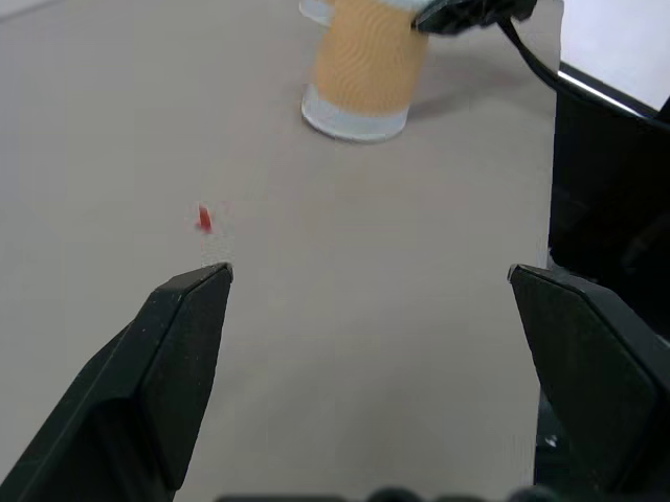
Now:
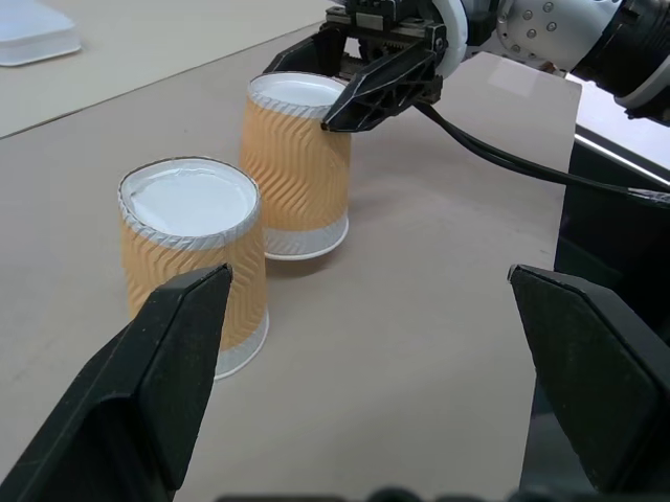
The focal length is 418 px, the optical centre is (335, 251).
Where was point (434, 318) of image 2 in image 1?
[402, 230]
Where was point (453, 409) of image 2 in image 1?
[427, 312]
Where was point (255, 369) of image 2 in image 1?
hidden
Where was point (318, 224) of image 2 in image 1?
moved
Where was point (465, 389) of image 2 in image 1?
[437, 294]
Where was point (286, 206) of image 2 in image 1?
moved
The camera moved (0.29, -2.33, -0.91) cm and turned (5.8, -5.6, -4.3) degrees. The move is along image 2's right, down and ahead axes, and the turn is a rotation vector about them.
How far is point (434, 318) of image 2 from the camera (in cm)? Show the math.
In image 1: (402, 230)
Lens distortion: small
With the camera's turn undone = (402, 230) rotated by (-5.8, 5.6, 4.3) degrees = (445, 279)
Disparity in y = 279 - 318 = -39 px
Pixels from centre = 279 - 251 = 28 px
Depth = (focal length * move down - pixels from centre * move ahead) / disparity = (418 * (-2.33) - 28 * (-0.91)) / (-39) = (-973.94 - (-25.48)) / (-39) = -948.46 / (-39) = 24.3 cm
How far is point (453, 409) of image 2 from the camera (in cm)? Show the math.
In image 1: (427, 312)
Lens distortion: small
With the camera's turn undone = (427, 312) rotated by (-5.8, 5.6, 4.3) degrees = (467, 367)
Disparity in y = 367 - 409 = -42 px
Pixels from centre = 367 - 251 = 116 px
Depth = (focal length * move down - pixels from centre * move ahead) / disparity = (418 * (-2.33) - 116 * (-0.91)) / (-42) = (-973.94 - (-105.56)) / (-42) = -868.38 / (-42) = 20.7 cm
